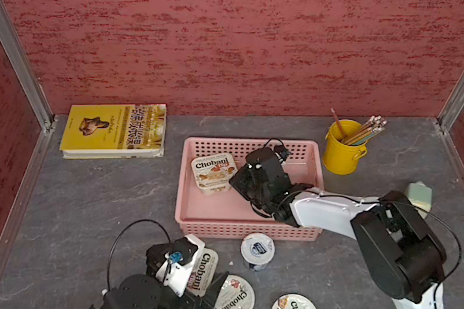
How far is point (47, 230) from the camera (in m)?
0.999
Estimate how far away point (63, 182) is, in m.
1.088
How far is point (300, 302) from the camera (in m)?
0.839
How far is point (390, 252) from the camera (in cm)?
56.9
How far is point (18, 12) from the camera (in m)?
1.001
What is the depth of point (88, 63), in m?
1.121
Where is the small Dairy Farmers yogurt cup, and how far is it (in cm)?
(257, 249), 90.4 cm
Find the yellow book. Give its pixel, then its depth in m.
(89, 131), 1.150 m
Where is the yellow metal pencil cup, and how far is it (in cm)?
(341, 158), 106.1 cm
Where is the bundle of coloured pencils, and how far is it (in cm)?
(374, 125), 99.2 cm
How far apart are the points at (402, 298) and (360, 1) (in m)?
0.694
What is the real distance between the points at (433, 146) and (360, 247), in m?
0.738
